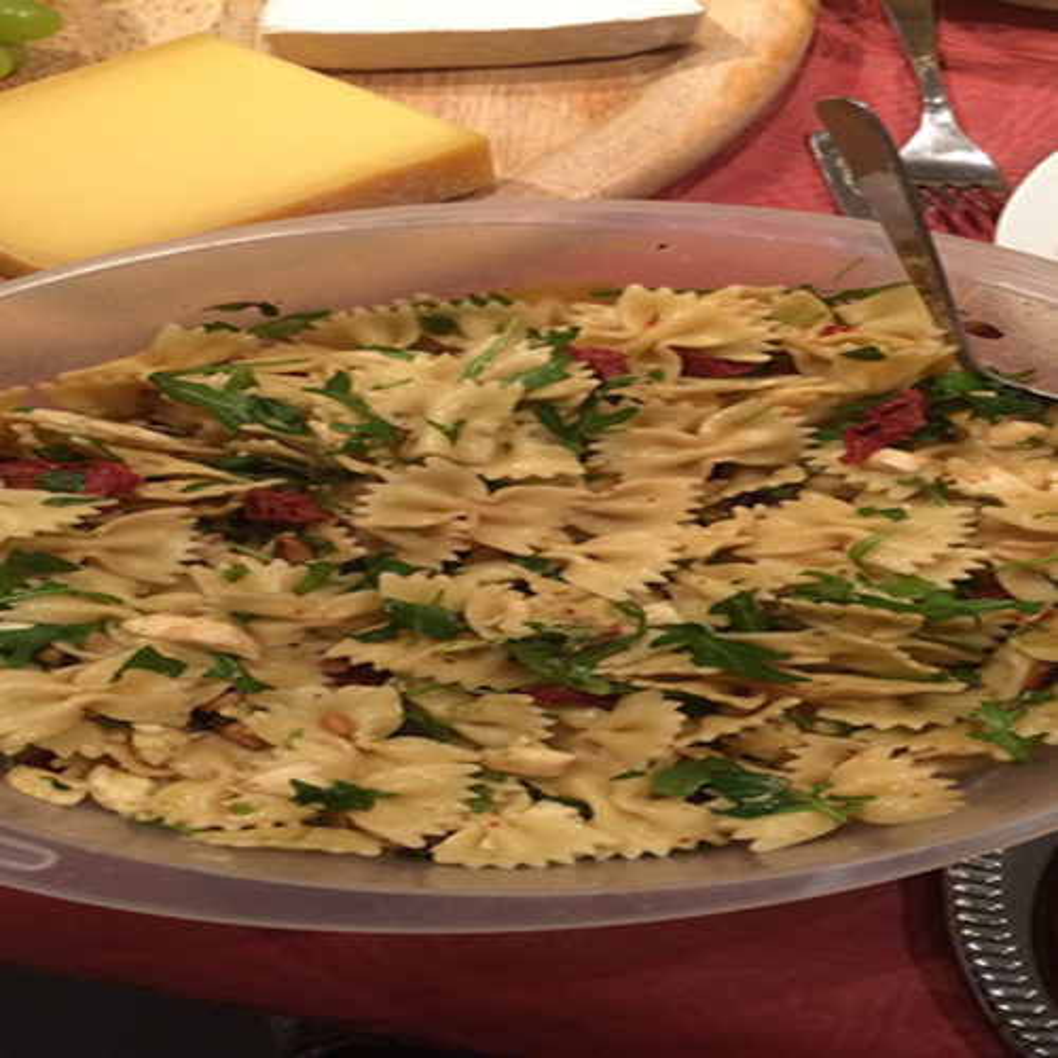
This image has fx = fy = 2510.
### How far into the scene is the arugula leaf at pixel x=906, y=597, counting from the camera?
57.1 cm

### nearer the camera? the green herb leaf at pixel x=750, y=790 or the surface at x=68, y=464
The green herb leaf at pixel x=750, y=790

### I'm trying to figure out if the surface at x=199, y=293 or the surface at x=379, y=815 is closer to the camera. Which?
The surface at x=379, y=815

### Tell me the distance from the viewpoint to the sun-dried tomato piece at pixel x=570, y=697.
56.0 cm

